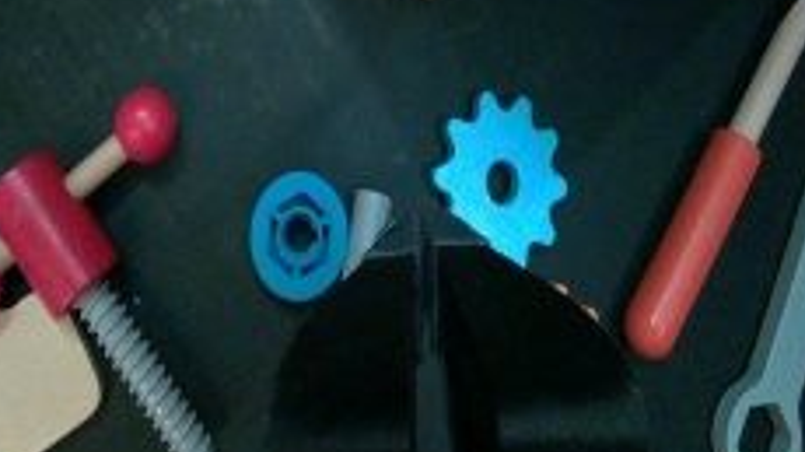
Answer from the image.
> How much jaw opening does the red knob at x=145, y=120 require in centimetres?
1.8 centimeters
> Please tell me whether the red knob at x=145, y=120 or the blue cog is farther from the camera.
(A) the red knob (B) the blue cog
(B)
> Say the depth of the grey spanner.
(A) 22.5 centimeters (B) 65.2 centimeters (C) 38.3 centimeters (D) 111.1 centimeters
(A)
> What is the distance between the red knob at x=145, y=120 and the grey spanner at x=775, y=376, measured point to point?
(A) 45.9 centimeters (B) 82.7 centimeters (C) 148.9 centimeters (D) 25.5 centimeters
(D)
